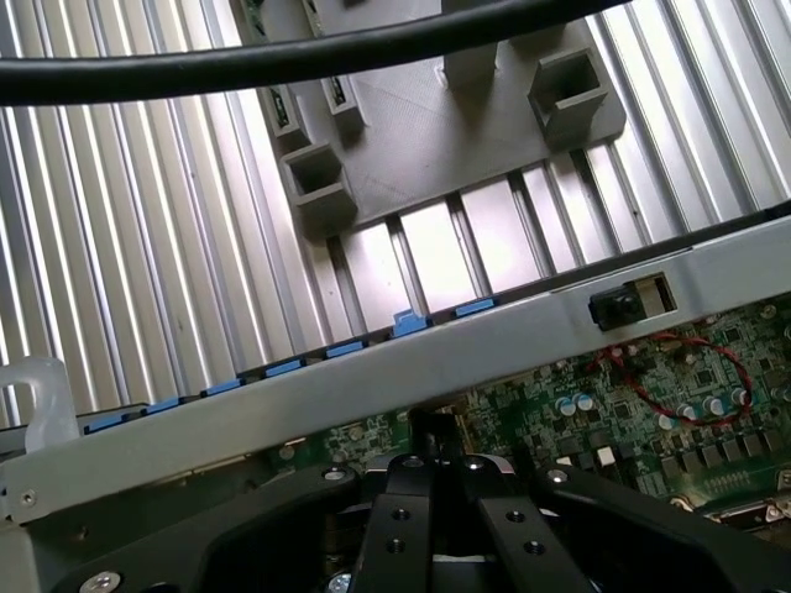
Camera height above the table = 29 centimeters
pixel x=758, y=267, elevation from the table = 17 centimeters
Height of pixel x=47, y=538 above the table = 16 centimeters
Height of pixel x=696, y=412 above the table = 2 centimeters
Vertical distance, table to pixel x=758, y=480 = 2 centimeters
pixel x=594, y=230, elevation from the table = 0 centimeters
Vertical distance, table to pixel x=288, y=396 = 17 centimeters
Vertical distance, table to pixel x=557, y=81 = 3 centimeters
